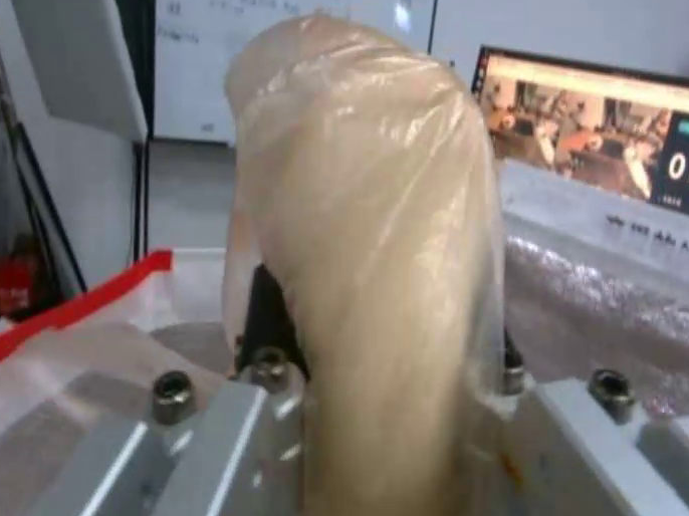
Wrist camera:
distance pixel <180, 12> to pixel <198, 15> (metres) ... 0.09
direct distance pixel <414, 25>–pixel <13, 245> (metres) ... 2.37
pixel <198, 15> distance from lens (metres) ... 2.40
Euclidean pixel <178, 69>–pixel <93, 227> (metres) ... 0.84
